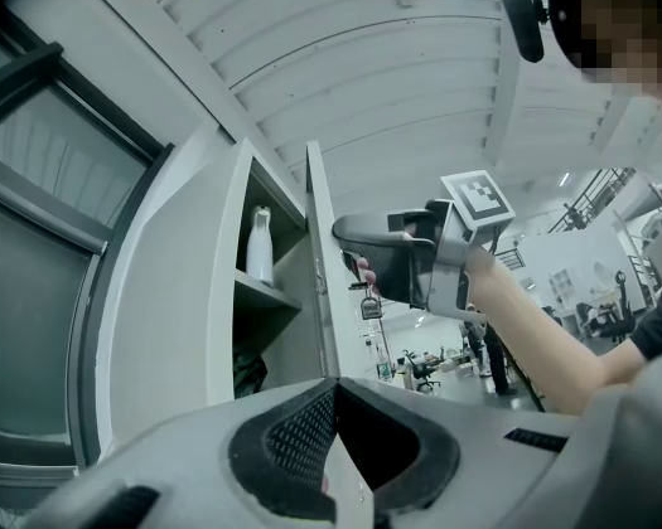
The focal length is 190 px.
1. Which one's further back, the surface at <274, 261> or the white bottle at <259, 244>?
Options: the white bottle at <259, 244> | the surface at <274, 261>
the surface at <274, 261>
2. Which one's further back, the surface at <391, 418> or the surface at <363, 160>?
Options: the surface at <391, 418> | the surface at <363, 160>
the surface at <363, 160>
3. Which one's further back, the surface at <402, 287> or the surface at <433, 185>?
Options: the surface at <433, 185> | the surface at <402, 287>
the surface at <433, 185>
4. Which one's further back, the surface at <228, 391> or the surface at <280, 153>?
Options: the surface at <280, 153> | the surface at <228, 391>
the surface at <280, 153>
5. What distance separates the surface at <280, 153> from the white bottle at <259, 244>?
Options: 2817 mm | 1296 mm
1296 mm
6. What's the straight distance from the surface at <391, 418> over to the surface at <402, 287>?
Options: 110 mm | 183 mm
183 mm
